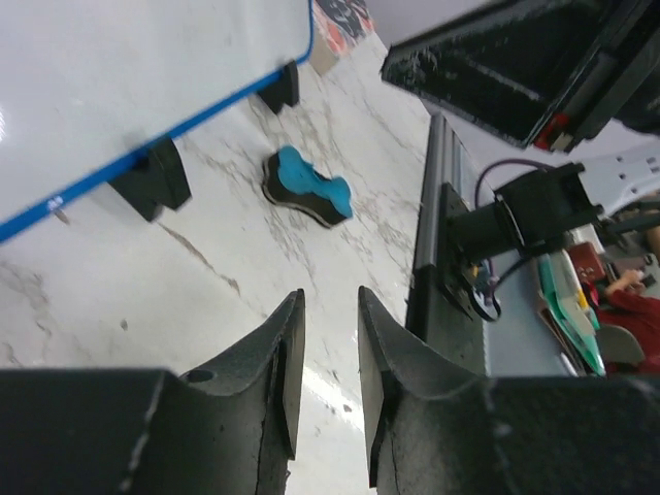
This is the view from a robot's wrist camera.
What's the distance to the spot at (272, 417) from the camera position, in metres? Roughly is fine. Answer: approximately 0.08 metres
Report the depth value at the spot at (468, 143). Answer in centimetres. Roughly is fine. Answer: approximately 75 centimetres
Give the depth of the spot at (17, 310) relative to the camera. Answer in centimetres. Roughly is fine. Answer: approximately 14 centimetres
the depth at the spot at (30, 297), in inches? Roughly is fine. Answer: approximately 6 inches
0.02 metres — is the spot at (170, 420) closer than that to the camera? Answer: no
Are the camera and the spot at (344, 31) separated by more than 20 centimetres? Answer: yes
